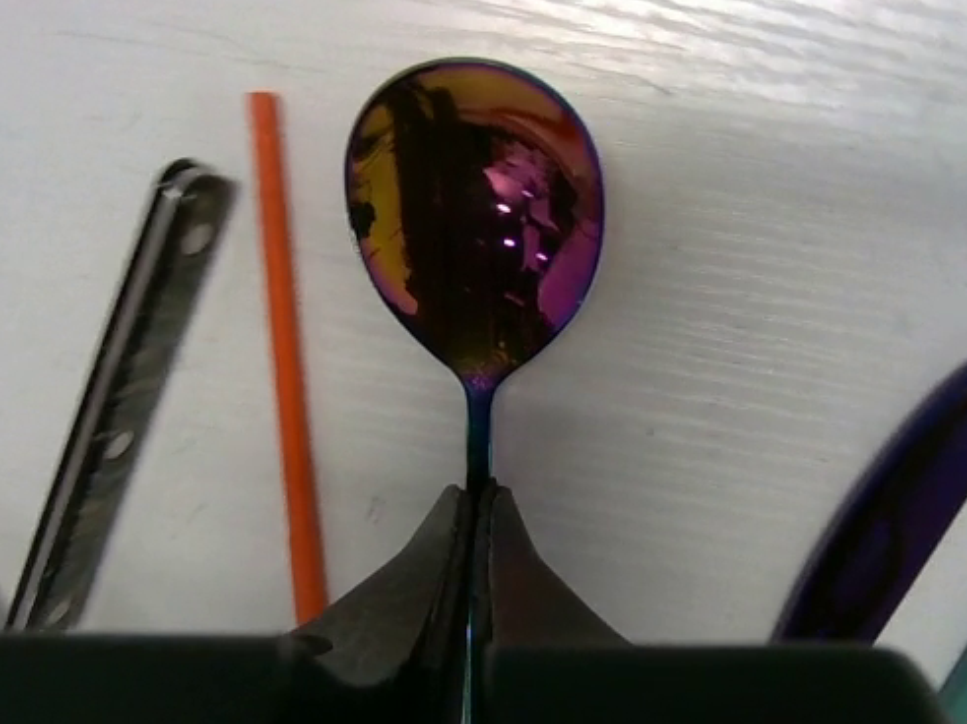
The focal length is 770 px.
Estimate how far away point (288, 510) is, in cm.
15.8
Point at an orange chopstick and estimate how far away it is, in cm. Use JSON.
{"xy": [264, 105], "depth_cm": 13.1}
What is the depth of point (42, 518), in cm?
15.7
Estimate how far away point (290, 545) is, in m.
0.161
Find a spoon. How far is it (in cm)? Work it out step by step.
Location: (475, 187)
Edge pixels: (389, 306), (603, 207)
Apparent size = sqrt((603 - 389)**2 + (306 - 207)**2) = 236 px
Actual size ~ 3.8 cm
Depth = focal length * actual size / apparent size = 770 * 3.8 / 236 = 12.4 cm
